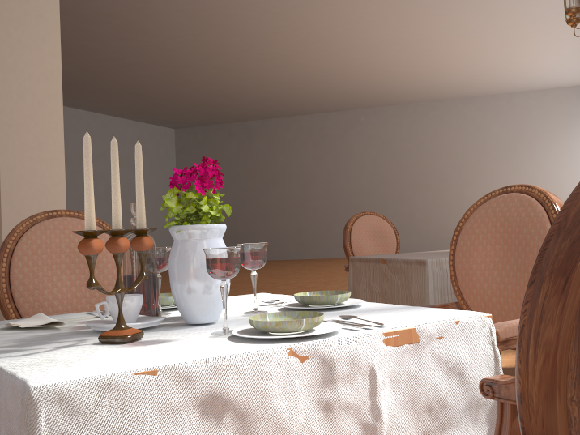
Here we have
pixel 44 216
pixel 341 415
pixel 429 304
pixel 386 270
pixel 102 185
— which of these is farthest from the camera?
pixel 102 185

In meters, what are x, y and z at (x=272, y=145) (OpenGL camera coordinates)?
(-0.49, 2.04, -20.28)

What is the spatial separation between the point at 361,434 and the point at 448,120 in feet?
58.9

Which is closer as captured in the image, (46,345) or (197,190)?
(46,345)

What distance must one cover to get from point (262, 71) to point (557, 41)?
561 cm

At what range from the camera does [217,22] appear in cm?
1077

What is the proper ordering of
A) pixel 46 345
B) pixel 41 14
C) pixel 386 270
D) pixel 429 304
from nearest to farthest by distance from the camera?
1. pixel 46 345
2. pixel 429 304
3. pixel 386 270
4. pixel 41 14

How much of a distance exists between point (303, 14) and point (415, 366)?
9.96 m

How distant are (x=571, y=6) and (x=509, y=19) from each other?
777 centimetres

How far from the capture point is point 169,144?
2126 centimetres

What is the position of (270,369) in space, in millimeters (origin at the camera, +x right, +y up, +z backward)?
(-26, -207, -986)

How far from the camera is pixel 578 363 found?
0.49 meters

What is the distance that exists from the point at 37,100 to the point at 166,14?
531 centimetres

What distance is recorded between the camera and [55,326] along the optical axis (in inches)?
52.7

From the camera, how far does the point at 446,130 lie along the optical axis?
18361 mm

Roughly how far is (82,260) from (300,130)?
18057mm

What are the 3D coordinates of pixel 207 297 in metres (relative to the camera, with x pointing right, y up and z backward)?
(-0.14, -0.14, -1.26)

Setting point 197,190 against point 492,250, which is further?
point 492,250

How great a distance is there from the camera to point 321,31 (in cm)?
1147

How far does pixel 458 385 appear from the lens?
3.87ft

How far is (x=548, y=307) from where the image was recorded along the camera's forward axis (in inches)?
19.4

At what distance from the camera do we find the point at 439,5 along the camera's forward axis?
10.3 metres
